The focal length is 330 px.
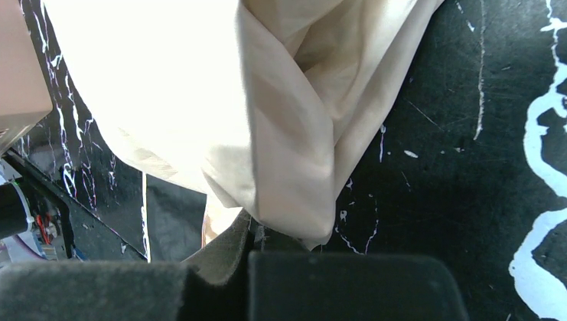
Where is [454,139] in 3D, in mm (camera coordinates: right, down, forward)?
(51, -6, 99)

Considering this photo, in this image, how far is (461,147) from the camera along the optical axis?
9.9cm

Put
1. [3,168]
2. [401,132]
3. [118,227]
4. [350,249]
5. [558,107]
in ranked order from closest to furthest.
1. [558,107]
2. [401,132]
3. [350,249]
4. [118,227]
5. [3,168]

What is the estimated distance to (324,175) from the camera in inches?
3.88

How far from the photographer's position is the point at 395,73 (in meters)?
0.101

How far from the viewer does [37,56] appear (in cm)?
28.7

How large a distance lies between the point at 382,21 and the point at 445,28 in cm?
1.9

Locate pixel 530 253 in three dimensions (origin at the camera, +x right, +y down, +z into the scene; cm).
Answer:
(7.0, 2.6, 9.4)

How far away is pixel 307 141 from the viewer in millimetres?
92

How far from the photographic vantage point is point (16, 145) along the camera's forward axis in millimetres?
398

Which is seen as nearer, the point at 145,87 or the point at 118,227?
the point at 145,87

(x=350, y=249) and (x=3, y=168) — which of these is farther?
(x=3, y=168)

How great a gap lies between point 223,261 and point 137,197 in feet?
0.586

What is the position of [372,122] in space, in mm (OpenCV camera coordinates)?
(29, -12, 108)

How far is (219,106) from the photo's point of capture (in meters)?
0.081

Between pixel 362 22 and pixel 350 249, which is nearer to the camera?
pixel 362 22

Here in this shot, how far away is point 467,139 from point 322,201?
0.046 metres

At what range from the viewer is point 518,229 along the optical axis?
0.309ft

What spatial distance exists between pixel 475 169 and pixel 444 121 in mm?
17

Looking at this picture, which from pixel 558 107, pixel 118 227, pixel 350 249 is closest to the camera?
pixel 558 107

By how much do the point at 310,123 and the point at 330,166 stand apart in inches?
0.63

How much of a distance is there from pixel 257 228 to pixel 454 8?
0.085m

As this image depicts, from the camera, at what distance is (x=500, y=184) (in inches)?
3.72
